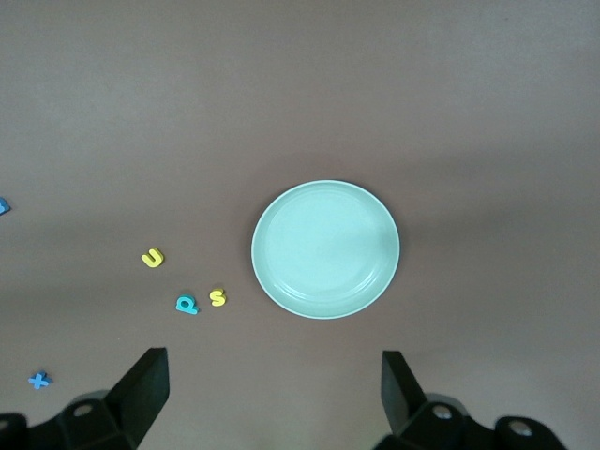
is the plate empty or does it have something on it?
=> The plate is empty.
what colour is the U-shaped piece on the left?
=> The U-shaped piece is yellow.
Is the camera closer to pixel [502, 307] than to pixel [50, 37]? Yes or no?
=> no
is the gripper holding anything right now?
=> No, nothing held
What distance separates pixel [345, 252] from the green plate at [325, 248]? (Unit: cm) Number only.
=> 3
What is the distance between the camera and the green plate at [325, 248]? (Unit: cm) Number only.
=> 50
